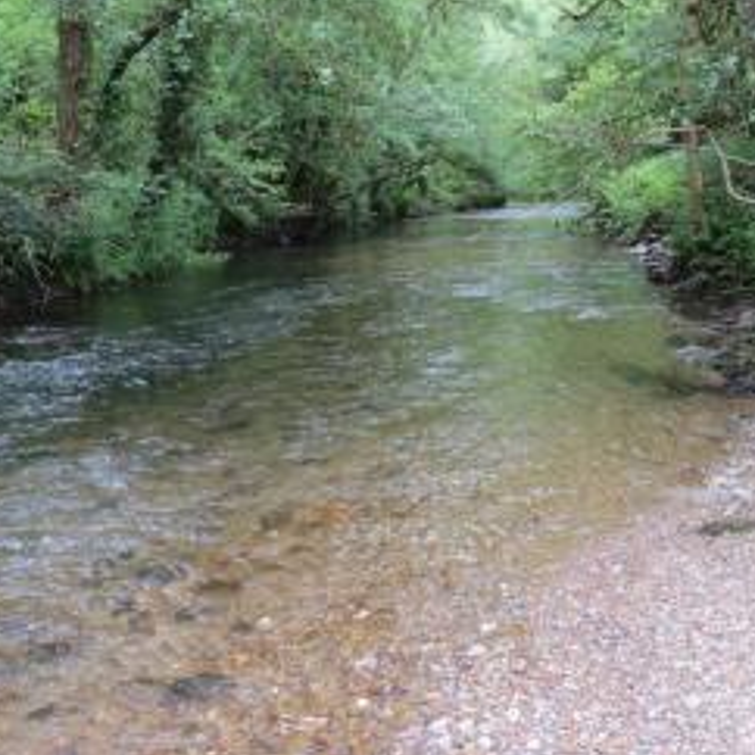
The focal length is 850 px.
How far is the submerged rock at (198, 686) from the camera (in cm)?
357.2
